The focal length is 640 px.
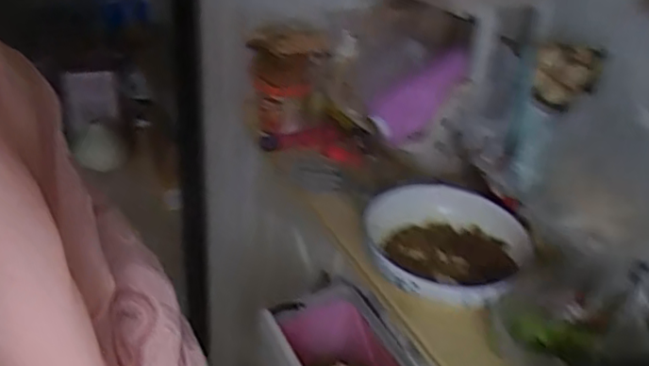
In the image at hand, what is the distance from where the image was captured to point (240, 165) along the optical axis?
4.201 ft

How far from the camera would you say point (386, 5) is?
1.17 m

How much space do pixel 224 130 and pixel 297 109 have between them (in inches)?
7.92

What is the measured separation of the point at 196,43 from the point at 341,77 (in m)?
0.27

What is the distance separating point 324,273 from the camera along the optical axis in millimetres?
1131

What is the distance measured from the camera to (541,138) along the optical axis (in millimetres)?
934

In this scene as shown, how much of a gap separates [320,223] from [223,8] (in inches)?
15.92

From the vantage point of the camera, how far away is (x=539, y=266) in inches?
35.81

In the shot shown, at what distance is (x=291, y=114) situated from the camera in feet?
3.71

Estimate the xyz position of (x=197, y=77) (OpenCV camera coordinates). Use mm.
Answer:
(-235, -195, 1181)

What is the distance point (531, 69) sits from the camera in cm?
99.3

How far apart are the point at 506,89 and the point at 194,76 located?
571 millimetres

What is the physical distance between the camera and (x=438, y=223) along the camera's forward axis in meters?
0.98

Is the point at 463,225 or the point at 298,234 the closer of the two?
the point at 463,225

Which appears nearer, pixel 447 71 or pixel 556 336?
pixel 556 336

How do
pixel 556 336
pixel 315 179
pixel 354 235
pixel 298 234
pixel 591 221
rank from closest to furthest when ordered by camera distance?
pixel 556 336 < pixel 591 221 < pixel 354 235 < pixel 315 179 < pixel 298 234

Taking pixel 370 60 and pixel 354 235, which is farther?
pixel 370 60

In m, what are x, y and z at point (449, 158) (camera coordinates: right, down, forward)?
(0.205, -0.039, 1.042)

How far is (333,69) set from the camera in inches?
45.20

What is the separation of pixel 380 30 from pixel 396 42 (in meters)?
0.04

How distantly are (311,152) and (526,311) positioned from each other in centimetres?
50.6

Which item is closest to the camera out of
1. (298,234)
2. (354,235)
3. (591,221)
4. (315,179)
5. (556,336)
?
(556,336)

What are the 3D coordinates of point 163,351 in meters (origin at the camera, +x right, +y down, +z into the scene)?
(-0.072, 0.075, 0.285)
